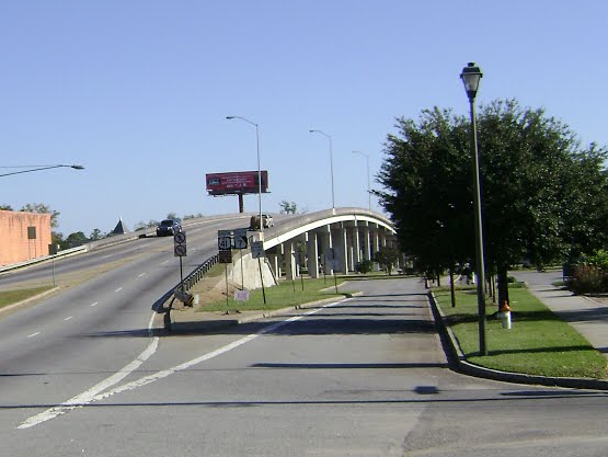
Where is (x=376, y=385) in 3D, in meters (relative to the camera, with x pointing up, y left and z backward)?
(-2.64, -1.21, -16.86)

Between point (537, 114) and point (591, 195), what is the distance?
295cm

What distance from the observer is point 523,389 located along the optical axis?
1603cm

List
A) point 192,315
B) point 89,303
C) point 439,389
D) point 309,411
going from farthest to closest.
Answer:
point 89,303
point 192,315
point 439,389
point 309,411

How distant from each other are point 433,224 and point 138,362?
454 inches

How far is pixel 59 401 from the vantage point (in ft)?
49.7

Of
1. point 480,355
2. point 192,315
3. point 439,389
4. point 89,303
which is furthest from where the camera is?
point 89,303

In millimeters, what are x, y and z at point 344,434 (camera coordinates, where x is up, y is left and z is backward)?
(-2406, -469, -11671)

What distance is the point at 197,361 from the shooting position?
71.7 feet

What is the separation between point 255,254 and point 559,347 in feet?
74.8

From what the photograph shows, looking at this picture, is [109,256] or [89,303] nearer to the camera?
[89,303]

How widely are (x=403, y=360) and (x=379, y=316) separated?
1530 centimetres

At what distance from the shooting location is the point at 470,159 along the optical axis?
95.8 ft

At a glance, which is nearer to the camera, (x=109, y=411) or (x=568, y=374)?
(x=109, y=411)

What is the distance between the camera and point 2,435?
11.7 metres

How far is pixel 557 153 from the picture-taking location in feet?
101

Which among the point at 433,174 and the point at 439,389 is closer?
the point at 439,389

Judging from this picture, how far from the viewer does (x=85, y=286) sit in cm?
5665

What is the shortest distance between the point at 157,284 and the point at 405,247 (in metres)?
27.1

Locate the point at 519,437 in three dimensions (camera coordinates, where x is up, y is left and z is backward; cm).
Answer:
(-229, -236, -1106)

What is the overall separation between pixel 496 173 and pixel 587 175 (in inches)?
142

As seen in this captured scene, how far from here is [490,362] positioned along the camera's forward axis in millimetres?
19232

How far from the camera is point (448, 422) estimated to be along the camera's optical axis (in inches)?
492
